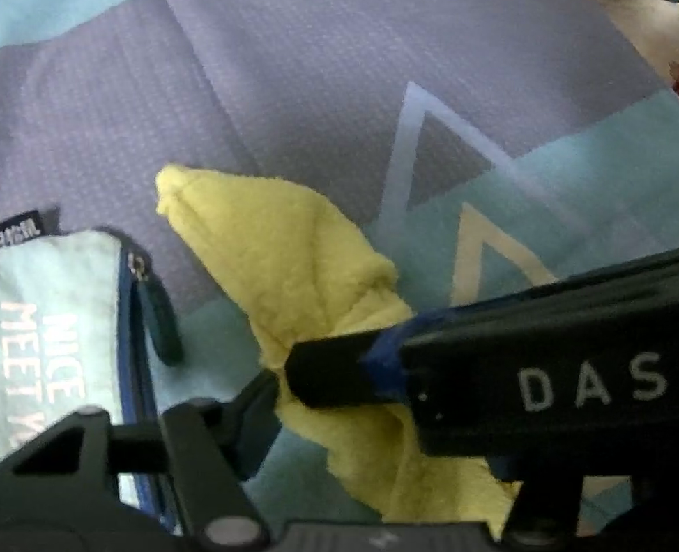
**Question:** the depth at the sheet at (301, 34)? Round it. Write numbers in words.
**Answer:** twenty-two centimetres

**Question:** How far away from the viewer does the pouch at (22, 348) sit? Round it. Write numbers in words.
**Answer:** fifteen centimetres

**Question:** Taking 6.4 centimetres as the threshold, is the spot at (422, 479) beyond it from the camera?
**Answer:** yes

